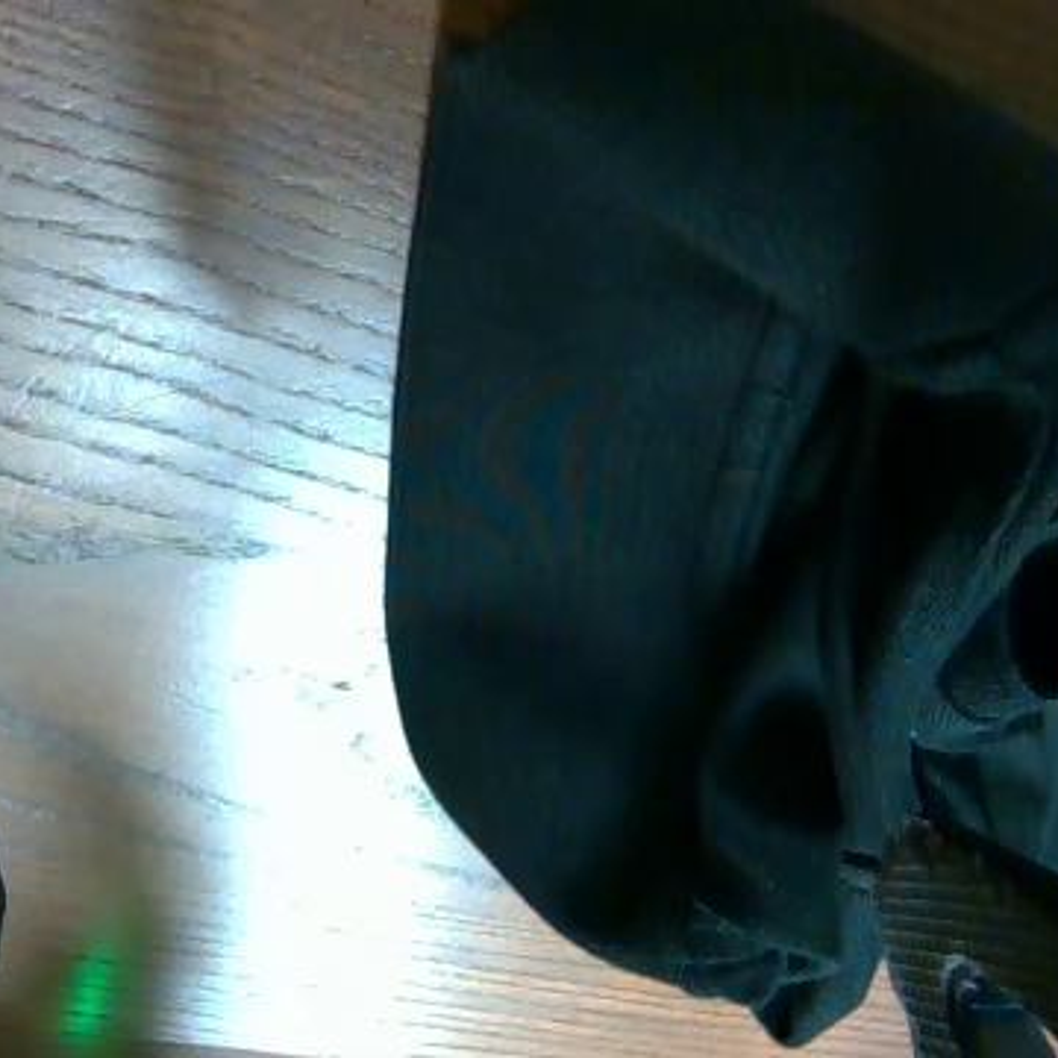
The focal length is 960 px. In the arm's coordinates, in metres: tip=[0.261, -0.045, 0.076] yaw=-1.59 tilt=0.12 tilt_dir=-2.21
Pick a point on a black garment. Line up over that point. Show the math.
Black garment: at (889, 451)
Where the gripper would land: (392, 475)
Error right in the picture ≈ 0.084 m
Error up in the picture ≈ 0.010 m
Picture right, in the arm's axes = (cos(yaw), sin(yaw)) = (cos(-1.59), sin(-1.59)) = (-0.019, -1.000)
Picture up, in the arm's axes = (-sin(yaw), cos(yaw)) = (1.000, -0.019)
Move = error right × picture right + error up × picture up = 0.084 × (-0.019, -1.000) + 0.010 × (1.000, -0.019) = (0.008, -0.084) m
New position = tip + move = (0.261, -0.045) + (0.008, -0.084) = (0.269, -0.129) m
Length of the move = √(0.008² + (-0.084)²) = 0.084 m
Lined up to begin with (within 0.02 m)? 0.084 ≥ 0.02, so no
